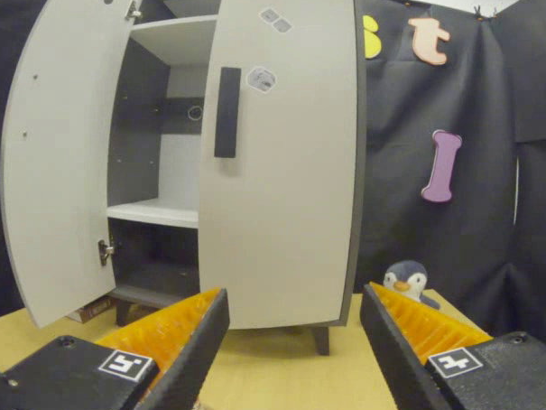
range to the surface at (263, 200) (metres): 0.47
range to the surface at (146, 358) (metres): 0.08
range to the surface at (448, 356) (metres): 0.07
range to the surface at (458, 114) (metres): 0.88
range to the surface at (471, 130) (metres): 0.89
